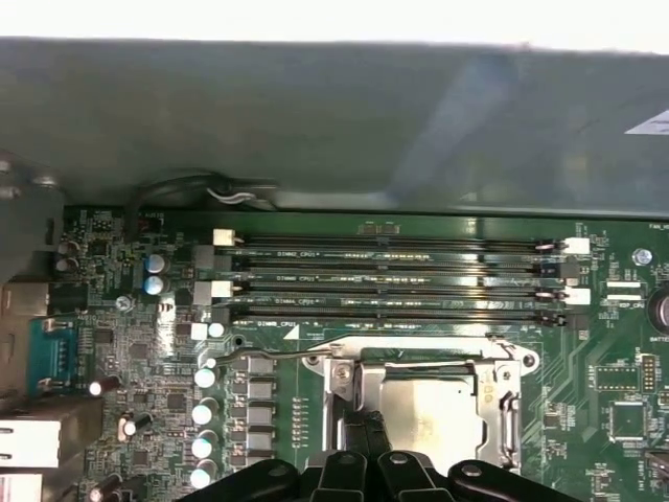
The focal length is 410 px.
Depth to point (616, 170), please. Roughly 0.115 m.
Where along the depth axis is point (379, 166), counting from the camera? Roughly 0.124 m.
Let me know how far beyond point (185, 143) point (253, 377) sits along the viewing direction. Roughly 0.068 m.
